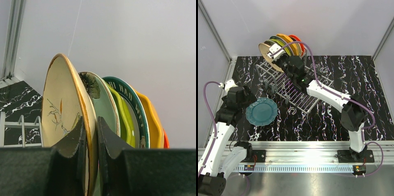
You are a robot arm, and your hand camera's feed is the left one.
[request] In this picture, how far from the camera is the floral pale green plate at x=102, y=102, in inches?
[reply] 8.5 in.
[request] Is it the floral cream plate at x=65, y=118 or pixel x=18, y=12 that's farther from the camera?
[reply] Pixel x=18, y=12.
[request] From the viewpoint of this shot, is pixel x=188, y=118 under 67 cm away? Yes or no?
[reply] Yes.
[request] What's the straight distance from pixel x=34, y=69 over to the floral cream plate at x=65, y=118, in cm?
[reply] 48.6 cm.
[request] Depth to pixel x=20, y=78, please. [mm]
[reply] 687 mm.
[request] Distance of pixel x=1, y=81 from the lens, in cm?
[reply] 64.7 cm.
